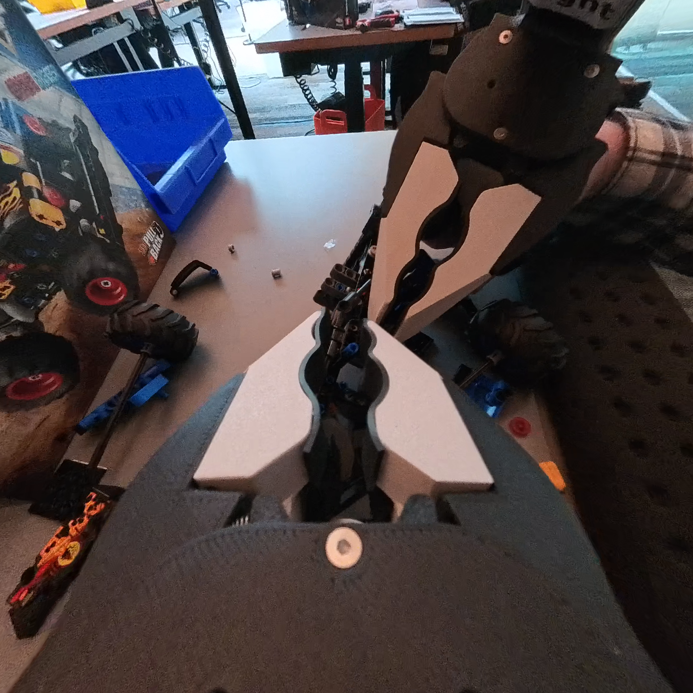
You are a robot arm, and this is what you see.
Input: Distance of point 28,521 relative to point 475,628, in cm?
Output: They're about 25.8 centimeters apart.
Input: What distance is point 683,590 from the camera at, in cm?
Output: The depth is 11.8 centimeters.
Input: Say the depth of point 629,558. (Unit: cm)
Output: 12.8 centimeters, roughly.
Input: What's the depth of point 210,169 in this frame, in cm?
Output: Estimated at 38.4 centimeters.
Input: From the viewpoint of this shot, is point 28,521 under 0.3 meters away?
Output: yes
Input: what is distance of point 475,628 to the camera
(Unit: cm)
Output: About 4.1 centimeters from the camera.
